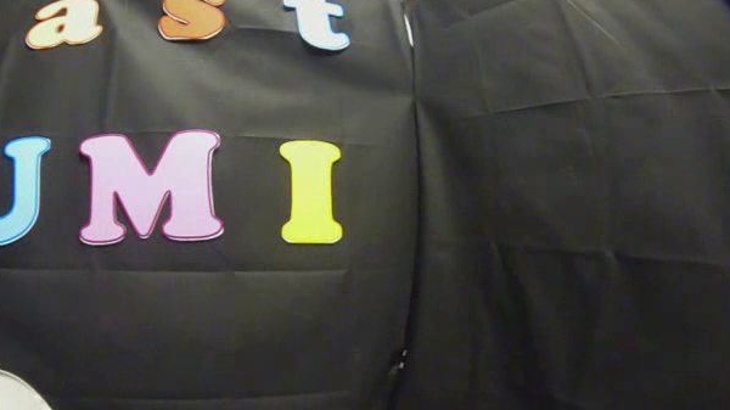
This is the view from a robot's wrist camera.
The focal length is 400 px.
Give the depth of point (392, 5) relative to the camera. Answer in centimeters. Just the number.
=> 129.0
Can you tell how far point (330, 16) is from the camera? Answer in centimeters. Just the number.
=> 117.3
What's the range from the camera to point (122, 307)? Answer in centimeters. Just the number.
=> 77.7
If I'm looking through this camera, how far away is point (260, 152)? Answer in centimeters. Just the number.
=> 100.9
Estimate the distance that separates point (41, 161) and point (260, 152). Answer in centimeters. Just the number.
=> 57.5
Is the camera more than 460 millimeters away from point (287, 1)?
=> Yep.
